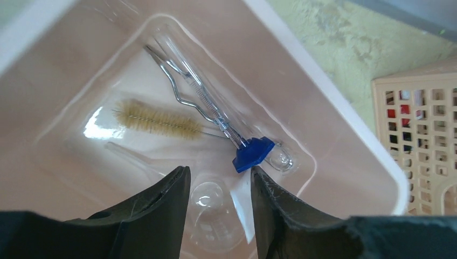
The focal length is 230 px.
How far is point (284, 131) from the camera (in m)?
0.291
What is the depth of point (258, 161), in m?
0.245
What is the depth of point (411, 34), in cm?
37.6
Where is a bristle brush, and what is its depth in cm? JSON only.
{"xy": [142, 118], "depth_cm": 25.4}
